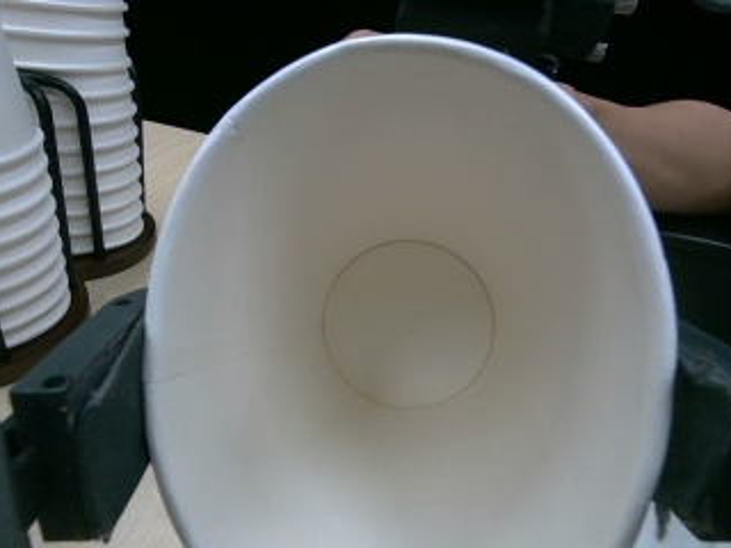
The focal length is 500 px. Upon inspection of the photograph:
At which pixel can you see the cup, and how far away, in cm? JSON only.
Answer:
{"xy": [407, 309], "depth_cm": 12.1}

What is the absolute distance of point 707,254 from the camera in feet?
1.167

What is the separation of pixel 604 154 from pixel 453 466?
0.199ft

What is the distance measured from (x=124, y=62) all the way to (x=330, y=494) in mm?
282

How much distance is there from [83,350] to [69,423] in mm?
12

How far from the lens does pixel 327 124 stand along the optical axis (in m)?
0.081

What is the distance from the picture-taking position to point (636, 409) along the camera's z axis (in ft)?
0.235

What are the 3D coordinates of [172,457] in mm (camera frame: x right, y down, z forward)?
(-30, 28, 74)

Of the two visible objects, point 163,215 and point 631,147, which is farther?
point 163,215

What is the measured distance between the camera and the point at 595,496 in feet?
0.238

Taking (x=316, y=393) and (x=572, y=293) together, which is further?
(x=316, y=393)

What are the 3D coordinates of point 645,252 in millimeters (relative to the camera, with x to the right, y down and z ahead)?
(37, -3, 69)

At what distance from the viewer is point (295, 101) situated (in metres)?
0.076

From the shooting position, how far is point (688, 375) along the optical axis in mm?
68

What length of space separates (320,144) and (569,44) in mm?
105

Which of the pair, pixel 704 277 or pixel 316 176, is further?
pixel 704 277

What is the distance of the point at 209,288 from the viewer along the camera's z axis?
0.083 metres

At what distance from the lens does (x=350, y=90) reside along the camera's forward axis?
0.252ft
